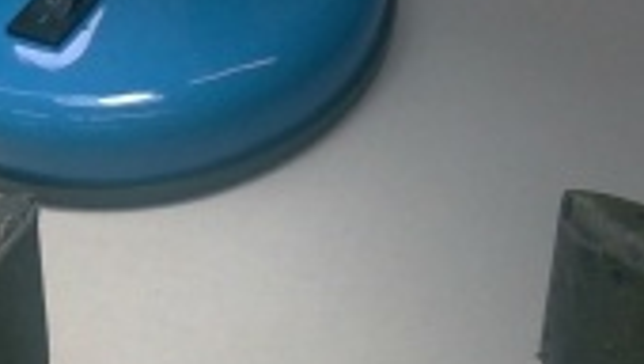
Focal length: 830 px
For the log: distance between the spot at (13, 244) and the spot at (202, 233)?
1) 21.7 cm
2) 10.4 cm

2)

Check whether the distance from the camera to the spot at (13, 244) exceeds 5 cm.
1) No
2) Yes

2)

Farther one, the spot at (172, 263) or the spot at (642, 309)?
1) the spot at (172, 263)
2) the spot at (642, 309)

1)

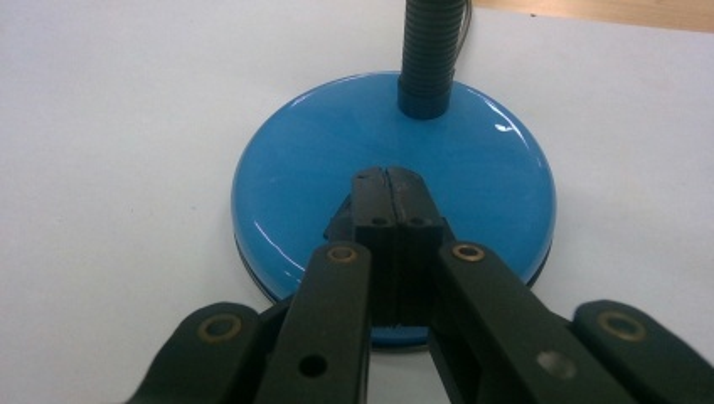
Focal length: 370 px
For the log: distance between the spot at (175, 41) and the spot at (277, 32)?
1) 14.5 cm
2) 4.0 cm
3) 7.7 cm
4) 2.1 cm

3)

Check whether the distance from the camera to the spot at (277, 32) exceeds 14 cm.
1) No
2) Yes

2)

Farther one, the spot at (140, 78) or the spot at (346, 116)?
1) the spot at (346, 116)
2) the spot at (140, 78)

2)

